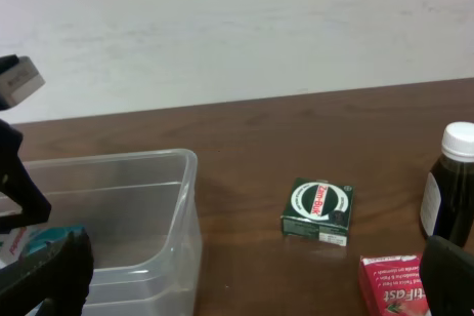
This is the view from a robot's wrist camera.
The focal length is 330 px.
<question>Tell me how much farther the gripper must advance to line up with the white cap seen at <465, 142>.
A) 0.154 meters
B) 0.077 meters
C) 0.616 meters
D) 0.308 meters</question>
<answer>A)</answer>
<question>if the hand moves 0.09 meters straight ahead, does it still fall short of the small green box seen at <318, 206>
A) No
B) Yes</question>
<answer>B)</answer>
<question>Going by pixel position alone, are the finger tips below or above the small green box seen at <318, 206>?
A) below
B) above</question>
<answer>A)</answer>
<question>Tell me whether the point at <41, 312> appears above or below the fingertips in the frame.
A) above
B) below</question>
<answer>B)</answer>
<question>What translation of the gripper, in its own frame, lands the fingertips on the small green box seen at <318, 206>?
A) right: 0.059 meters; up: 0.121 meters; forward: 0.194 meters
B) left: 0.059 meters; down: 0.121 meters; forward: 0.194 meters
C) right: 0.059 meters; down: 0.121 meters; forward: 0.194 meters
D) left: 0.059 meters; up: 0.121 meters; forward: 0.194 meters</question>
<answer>C)</answer>
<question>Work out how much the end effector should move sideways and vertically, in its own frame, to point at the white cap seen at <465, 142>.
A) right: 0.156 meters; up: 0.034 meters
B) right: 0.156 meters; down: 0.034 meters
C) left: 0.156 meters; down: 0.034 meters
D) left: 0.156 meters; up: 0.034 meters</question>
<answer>B)</answer>
